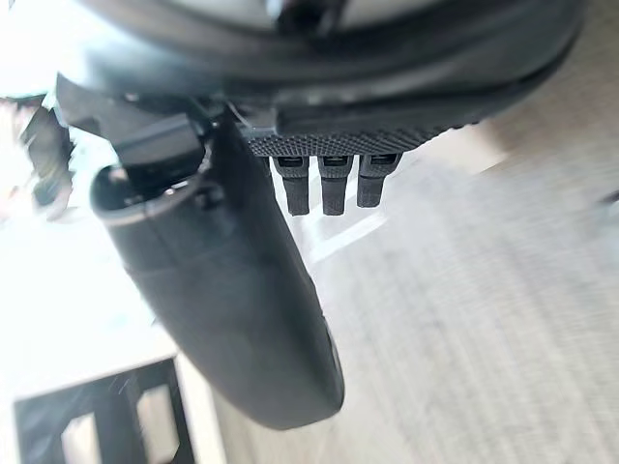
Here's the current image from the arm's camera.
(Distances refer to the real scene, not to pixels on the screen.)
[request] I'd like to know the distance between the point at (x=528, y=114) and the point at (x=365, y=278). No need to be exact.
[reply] about 51 centimetres
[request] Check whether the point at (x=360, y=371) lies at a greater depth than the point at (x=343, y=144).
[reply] yes
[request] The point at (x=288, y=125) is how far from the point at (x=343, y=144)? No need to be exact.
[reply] about 3 centimetres
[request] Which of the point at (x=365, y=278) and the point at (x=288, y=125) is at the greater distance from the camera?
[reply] the point at (x=365, y=278)
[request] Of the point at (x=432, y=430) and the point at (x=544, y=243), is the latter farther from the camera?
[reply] no
